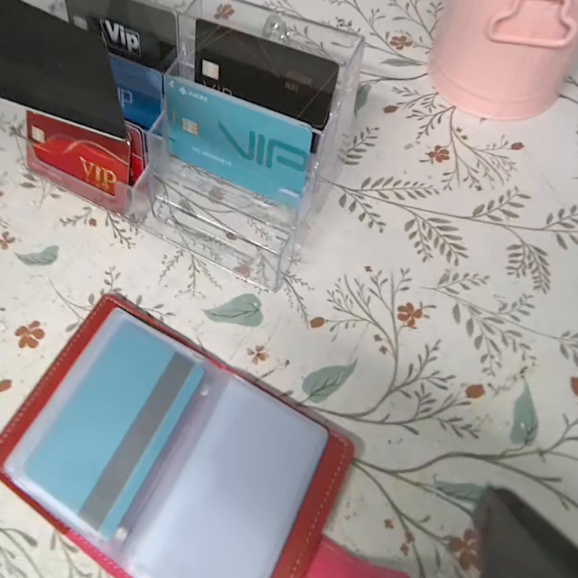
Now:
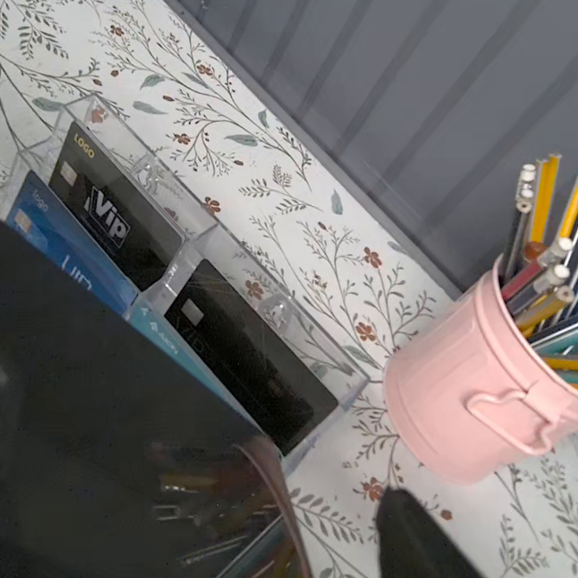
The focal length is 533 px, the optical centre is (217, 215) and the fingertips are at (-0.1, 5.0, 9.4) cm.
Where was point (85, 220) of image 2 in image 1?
[107, 49]
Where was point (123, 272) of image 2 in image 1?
[147, 67]
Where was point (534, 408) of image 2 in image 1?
out of view
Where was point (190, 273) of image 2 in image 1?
[194, 40]
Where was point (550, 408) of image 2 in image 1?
out of view
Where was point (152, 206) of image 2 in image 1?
[140, 2]
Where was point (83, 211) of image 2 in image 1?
[103, 44]
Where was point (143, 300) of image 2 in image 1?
[168, 76]
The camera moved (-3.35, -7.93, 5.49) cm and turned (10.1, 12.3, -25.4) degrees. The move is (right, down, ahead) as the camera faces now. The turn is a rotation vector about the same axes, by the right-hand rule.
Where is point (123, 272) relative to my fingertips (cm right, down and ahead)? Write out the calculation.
Same point in image 1: (147, 67)
Lens distortion: small, but non-square pixels can throw off triangulation
Depth by eye ≈ 26.4 cm
Right of the camera ≈ -4.6 cm
Down from the camera ≈ 2.6 cm
Offset = (right, down, depth) - fingertips = (-4.6, 2.6, 26.4) - (-0.1, 5.0, 9.4) = (-4.5, -2.4, 17.0) cm
Would the fingertips close on that exact spot? no
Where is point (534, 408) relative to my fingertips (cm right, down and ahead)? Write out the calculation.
Same point in image 1: out of view, so can't triangulate
Depth by eye ≈ 27.6 cm
Right of the camera ≈ 16.5 cm
Down from the camera ≈ 9.4 cm
Offset = (right, down, depth) - fingertips = (16.5, 9.4, 27.6) - (-0.1, 5.0, 9.4) = (16.6, 4.4, 18.2) cm
Would the fingertips close on that exact spot? no
